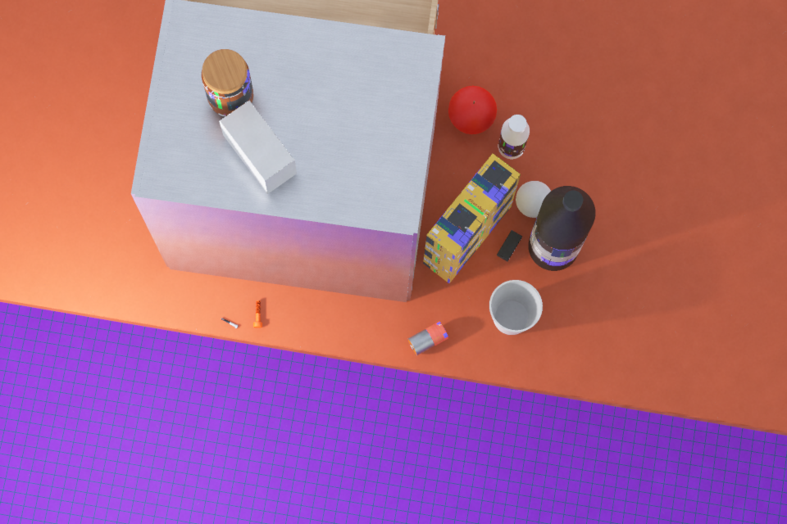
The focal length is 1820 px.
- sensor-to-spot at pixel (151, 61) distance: 3.19 m
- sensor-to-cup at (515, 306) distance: 3.09 m
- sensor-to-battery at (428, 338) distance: 3.05 m
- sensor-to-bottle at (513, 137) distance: 3.05 m
